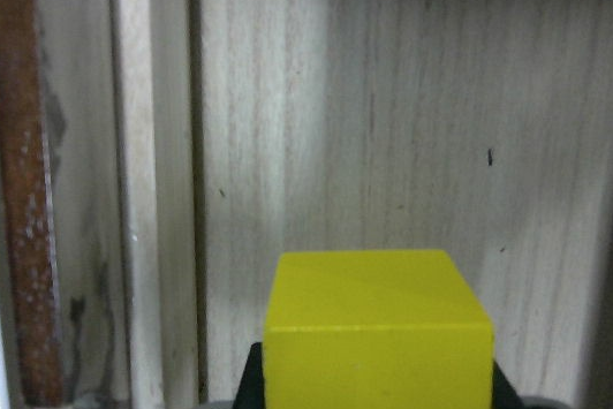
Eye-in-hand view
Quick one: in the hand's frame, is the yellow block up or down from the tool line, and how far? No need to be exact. Up by 0.03 m
